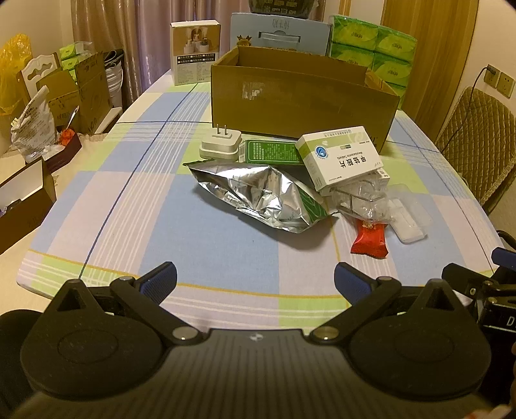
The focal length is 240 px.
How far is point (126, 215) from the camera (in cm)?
27.8
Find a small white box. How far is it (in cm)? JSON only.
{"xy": [194, 52], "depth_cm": 54.2}
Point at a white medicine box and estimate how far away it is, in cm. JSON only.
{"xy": [341, 157], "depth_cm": 29.6}
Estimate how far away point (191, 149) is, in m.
0.390
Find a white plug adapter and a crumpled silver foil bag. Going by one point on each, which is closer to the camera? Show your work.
White plug adapter: pixel (220, 144), depth ≈ 35.6 cm
Crumpled silver foil bag: pixel (258, 197), depth ≈ 27.7 cm
Depths: 27.7 < 35.6
Closer: crumpled silver foil bag
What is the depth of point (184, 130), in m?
0.433
